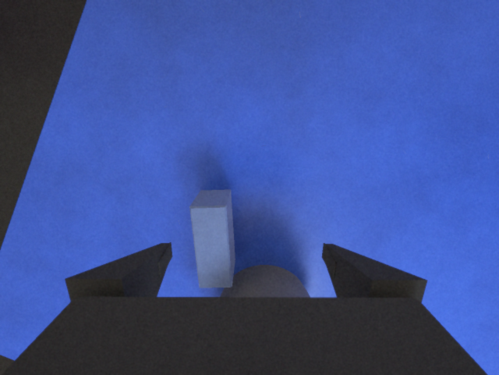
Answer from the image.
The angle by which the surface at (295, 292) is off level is 86 deg.
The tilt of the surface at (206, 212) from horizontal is 1 deg.
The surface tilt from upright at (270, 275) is 8 deg.
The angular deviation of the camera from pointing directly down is 17 deg.
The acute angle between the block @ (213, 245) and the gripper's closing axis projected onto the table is 87 deg.
